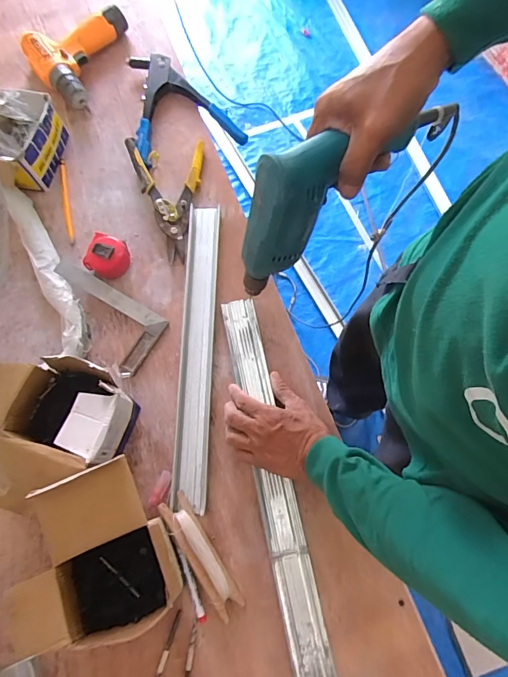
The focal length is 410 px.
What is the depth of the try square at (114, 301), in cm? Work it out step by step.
Opposite edges: (55, 268), (159, 339)
Physical span across the line of sight ≈ 19.5 cm
Apparent span = √((159 - 55)² + (339 - 268)²) = 126 px
Depth = focal length · physical span / apparent span = 410 · 19.5 / 126 = 63.5 cm
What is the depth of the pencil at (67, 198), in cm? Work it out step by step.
Opposite edges: (61, 160), (71, 244)
Physical span across the line of sight ≈ 15.0 cm
Apparent span = √((71 - 61)² + (244 - 160)²) = 85 px
Depth = focal length · physical span / apparent span = 410 · 15.0 / 85 = 72.4 cm
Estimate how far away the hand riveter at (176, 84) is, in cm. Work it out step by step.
Opposite edges: (129, 58), (246, 143)
Physical span across the line of sight ≈ 26.9 cm
Apparent span = √((246 - 129)² + (143 - 58)²) = 145 px
Depth = focal length · physical span / apparent span = 410 · 26.9 / 145 = 76.1 cm
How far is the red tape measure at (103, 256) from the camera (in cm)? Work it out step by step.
Opposite edges: (87, 248), (129, 267)
Physical span across the line of sight ≈ 7.5 cm
Apparent span = √((129 - 87)² + (267 - 248)²) = 46 px
Depth = focal length · physical span / apparent span = 410 · 7.5 / 46 = 66.8 cm
